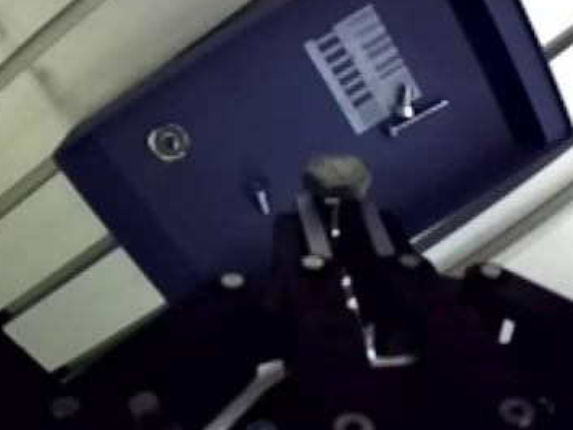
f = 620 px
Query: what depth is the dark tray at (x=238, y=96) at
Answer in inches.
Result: 11.0 in.
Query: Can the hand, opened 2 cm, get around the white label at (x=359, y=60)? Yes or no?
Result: No.
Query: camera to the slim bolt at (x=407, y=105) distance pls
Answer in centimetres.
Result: 27.4 cm.
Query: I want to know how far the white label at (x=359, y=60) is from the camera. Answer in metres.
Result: 0.272 m.
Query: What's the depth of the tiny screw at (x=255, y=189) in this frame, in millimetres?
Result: 293 mm.
